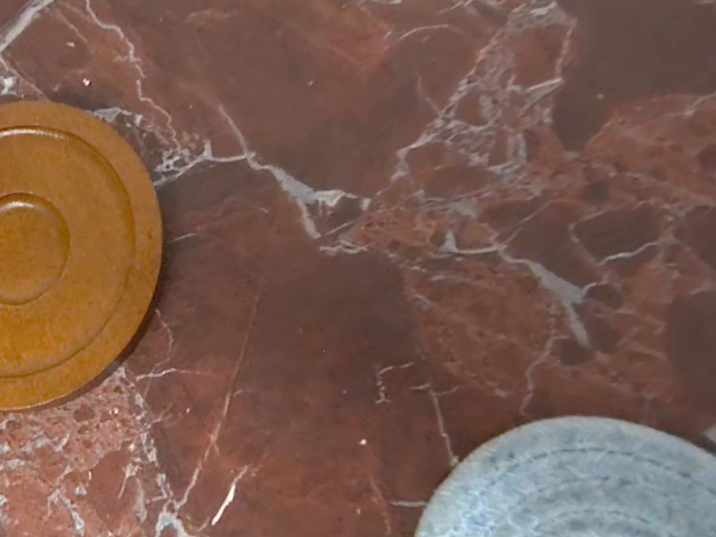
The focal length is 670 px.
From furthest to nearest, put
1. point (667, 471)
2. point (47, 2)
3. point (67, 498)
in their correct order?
point (47, 2) > point (667, 471) > point (67, 498)

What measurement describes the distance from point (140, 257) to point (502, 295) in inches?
4.73

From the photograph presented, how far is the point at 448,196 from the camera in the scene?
0.256 m

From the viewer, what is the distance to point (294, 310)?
0.784 ft

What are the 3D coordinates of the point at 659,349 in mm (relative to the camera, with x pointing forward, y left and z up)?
(252, -86, -23)

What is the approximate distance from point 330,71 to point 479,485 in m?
0.142

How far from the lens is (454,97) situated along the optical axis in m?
0.265

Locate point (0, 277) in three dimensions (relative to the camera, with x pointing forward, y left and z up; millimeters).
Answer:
(220, 127, -4)

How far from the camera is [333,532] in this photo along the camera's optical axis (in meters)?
0.223

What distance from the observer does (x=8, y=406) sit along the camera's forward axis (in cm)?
20.6

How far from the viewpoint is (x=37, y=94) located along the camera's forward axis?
0.247 meters

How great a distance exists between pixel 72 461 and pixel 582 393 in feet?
0.540

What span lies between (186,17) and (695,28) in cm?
17.7

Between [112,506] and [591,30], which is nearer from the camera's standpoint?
[112,506]

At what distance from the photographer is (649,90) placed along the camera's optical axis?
274mm

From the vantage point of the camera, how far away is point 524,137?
0.867 ft

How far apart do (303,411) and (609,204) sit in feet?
0.393

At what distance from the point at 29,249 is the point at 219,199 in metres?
0.072

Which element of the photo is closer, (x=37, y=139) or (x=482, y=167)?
(x=37, y=139)

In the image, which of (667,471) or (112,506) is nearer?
(112,506)

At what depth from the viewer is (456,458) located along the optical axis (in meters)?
0.235

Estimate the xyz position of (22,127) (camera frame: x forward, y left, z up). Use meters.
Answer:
(0.232, 0.125, 0.050)

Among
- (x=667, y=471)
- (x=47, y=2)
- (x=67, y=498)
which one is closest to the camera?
(x=67, y=498)
